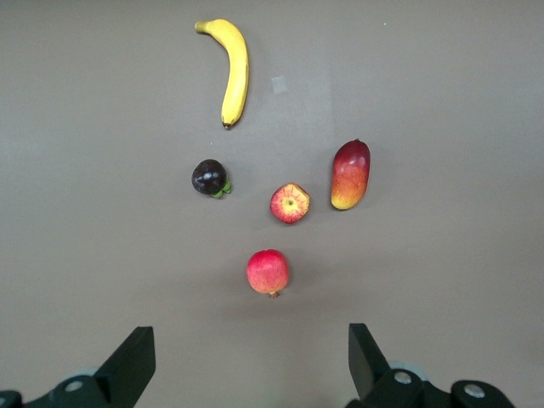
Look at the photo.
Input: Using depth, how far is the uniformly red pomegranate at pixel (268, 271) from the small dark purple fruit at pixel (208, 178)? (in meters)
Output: They're about 0.190 m apart.
